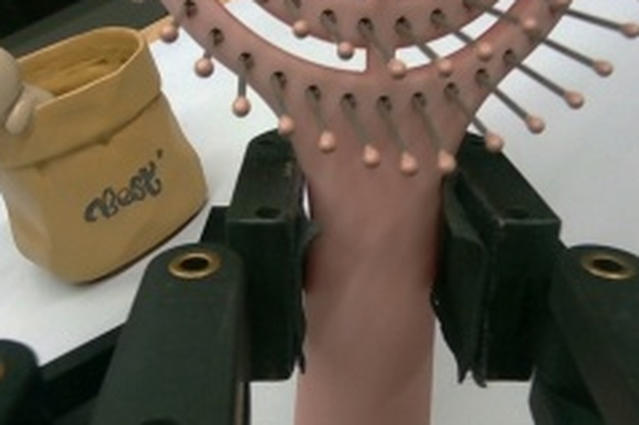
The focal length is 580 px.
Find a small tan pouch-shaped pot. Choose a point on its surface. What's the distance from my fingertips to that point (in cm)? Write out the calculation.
Where the fingertips would meet: at (378, 211), depth ≈ 11.2 cm
Small tan pouch-shaped pot: at (100, 175), depth ≈ 21.8 cm
Ahead = object depth - fingertip depth = 21.8 - 11.2 = 10.6 cm
Right of the fingertips ≈ -9.5 cm
Down from the fingertips ≈ -1.2 cm
Total distance = √(ahead² + right² + down²) = √(10.6² + (-9.5)² + (-1.2)²) = 14.3 cm
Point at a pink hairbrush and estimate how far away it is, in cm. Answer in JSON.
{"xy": [367, 113], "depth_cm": 8.9}
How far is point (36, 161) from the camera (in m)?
0.205
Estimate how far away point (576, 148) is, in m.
0.240
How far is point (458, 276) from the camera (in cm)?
8.5
